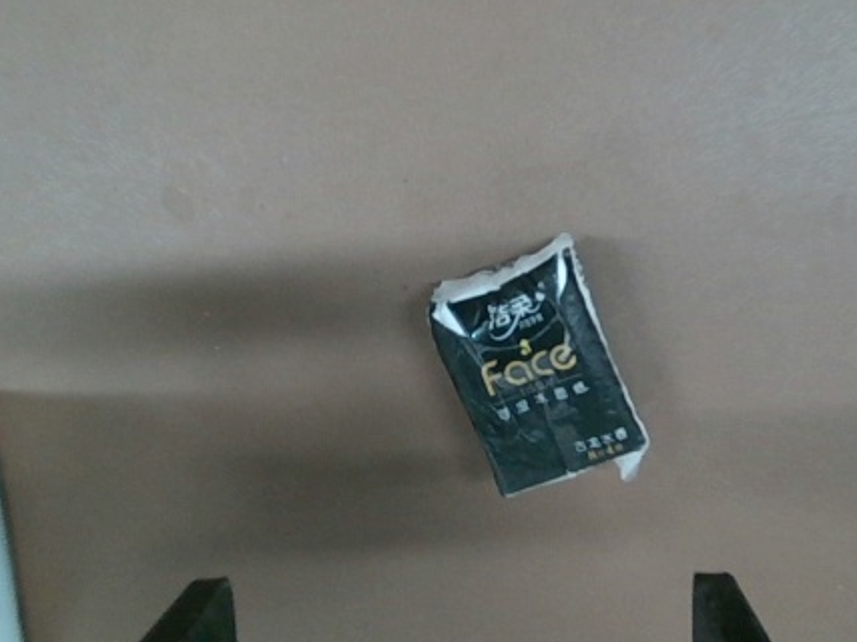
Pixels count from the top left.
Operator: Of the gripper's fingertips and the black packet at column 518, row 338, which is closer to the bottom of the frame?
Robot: The gripper's fingertips are nearer the bottom of the frame than the black packet at column 518, row 338.
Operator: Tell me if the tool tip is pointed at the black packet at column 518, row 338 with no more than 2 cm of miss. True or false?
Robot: false
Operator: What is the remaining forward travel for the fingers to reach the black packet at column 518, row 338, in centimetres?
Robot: About 8.8 cm, forward only.
